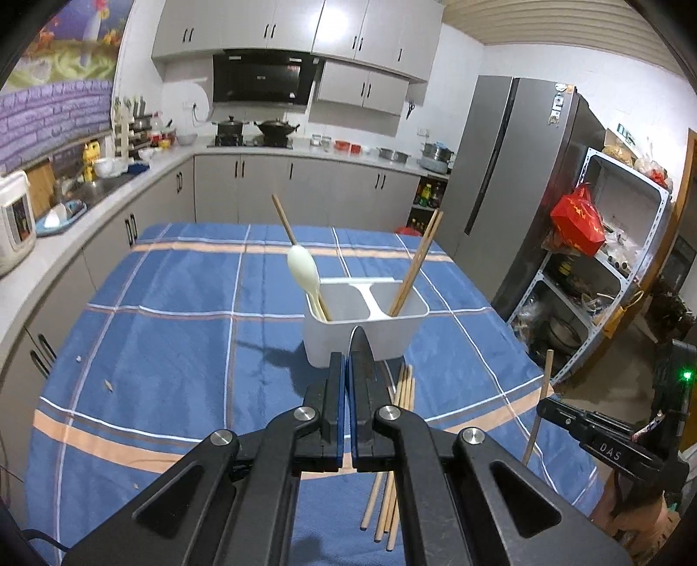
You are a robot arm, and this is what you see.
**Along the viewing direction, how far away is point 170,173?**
About 125.2 centimeters

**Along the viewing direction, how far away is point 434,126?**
About 243.9 centimeters

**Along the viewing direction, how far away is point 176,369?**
About 28.1 centimeters

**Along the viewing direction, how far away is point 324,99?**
About 185.4 centimeters

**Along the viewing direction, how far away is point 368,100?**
About 192.8 centimeters

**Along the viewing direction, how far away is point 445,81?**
About 210.4 centimeters

